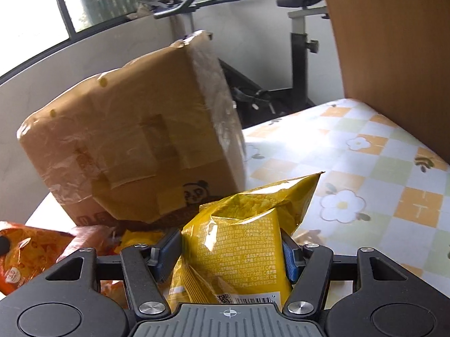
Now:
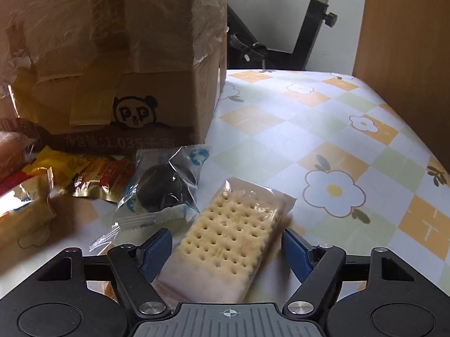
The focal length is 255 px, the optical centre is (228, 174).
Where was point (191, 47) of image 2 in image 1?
[219, 143]
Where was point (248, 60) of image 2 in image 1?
[257, 108]
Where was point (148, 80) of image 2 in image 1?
[197, 171]
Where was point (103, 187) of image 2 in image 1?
hidden
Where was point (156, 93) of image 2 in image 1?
[205, 178]
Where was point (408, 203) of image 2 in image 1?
[400, 195]
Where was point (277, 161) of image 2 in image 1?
hidden
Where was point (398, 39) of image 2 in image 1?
[370, 53]
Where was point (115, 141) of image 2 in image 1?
[182, 215]
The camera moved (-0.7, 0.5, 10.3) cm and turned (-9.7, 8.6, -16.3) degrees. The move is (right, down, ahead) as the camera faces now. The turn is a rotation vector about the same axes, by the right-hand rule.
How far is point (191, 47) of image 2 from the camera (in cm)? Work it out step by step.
Same point in image 1: (219, 143)
Lens distortion: too large to triangulate
Estimated depth ≈ 17.1 cm
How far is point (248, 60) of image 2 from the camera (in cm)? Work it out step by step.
Same point in image 1: (257, 108)
Lens distortion: too large to triangulate
Estimated depth ≈ 82.8 cm
